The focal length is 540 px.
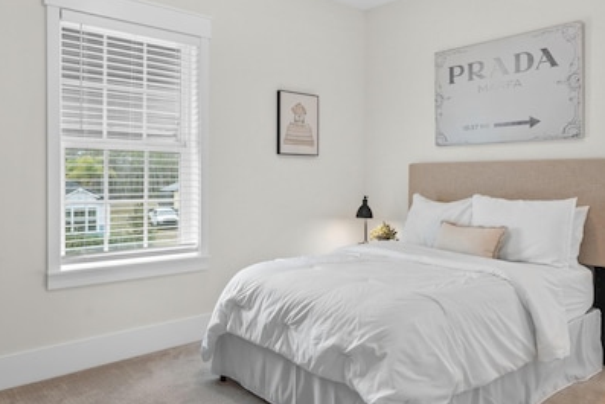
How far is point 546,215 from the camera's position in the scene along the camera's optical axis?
3.19 m

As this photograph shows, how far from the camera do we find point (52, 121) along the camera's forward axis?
3.20 meters

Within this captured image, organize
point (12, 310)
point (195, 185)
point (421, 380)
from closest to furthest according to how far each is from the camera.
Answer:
1. point (421, 380)
2. point (12, 310)
3. point (195, 185)

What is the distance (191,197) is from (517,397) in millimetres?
2463

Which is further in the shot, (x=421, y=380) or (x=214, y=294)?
(x=214, y=294)

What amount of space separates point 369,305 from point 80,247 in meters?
2.05

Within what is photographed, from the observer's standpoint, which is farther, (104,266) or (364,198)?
(364,198)

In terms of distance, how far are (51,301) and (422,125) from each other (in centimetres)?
301

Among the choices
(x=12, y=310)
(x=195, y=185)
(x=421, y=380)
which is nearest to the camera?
(x=421, y=380)

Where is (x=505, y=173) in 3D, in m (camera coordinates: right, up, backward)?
(1.45, 0.21, -3.73)

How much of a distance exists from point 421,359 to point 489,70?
103 inches

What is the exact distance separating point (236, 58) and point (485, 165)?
201 cm

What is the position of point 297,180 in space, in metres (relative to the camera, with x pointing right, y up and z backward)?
(-0.03, 0.18, -4.46)

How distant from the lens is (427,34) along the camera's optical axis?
4.36m

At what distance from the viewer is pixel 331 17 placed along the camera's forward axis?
15.3ft

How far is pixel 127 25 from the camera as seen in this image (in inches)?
137

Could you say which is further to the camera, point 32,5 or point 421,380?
point 32,5

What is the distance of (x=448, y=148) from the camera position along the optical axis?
4.22 meters

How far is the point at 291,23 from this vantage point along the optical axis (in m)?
4.36

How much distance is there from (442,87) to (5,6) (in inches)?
118

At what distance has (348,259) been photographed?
318 centimetres

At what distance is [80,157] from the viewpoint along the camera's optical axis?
133 inches

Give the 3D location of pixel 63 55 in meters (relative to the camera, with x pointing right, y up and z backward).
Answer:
(-1.42, 0.87, -3.28)
